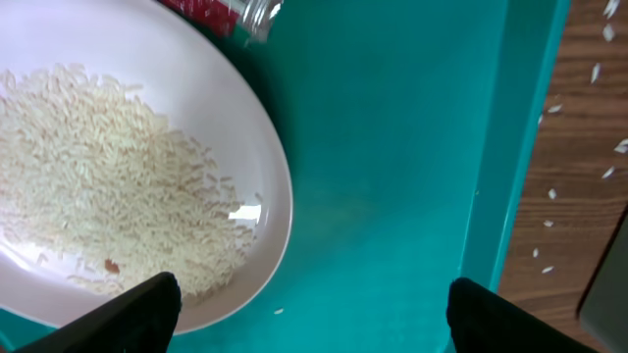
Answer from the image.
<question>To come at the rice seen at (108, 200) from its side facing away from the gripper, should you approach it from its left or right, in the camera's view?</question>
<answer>left</answer>
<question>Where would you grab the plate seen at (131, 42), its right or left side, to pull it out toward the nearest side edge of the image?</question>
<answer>left</answer>
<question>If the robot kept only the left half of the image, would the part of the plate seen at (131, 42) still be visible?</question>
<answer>yes</answer>
